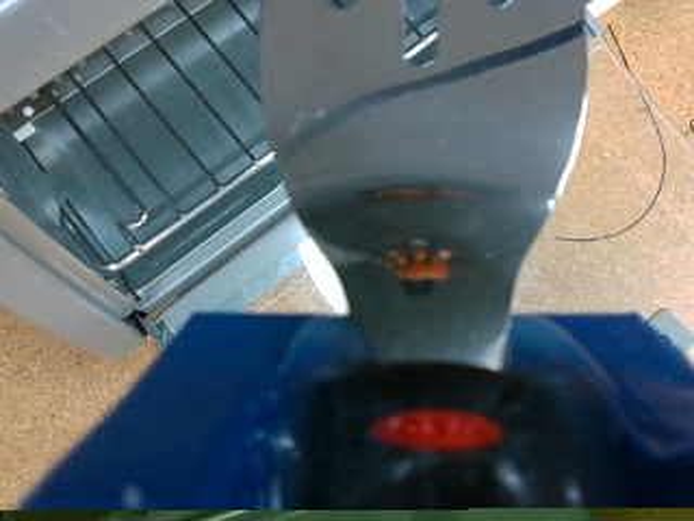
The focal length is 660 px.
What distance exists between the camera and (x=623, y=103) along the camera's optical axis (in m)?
0.428

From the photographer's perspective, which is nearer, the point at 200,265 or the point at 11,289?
the point at 11,289

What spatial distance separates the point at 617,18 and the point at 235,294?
31.9cm

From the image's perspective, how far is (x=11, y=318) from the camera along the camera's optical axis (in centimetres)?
38.0

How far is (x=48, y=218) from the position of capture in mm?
243

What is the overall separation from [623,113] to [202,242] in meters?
0.282

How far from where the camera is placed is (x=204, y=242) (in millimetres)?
306

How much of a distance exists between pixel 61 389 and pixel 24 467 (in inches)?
1.74

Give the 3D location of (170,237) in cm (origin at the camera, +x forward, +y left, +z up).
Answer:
(30.4, 8.6, 1.0)

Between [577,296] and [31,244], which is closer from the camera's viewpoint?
[31,244]

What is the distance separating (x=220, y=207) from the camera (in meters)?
0.306

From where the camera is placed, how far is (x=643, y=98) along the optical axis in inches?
16.93

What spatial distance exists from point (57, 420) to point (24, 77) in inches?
9.88

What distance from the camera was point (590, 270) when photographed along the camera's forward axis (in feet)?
1.313

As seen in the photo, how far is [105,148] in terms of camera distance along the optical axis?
278mm

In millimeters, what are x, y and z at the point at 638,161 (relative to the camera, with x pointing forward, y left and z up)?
(419, -176, 61)

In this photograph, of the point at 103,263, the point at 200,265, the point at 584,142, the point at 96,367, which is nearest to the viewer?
the point at 103,263

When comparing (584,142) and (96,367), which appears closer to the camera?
(96,367)

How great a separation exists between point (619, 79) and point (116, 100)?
0.314 m

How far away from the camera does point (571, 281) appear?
1.306 ft

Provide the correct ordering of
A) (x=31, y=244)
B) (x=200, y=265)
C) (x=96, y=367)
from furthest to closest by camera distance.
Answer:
(x=96, y=367) > (x=200, y=265) > (x=31, y=244)

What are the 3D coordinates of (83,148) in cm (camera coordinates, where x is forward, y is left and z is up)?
(27.8, 11.4, 4.6)
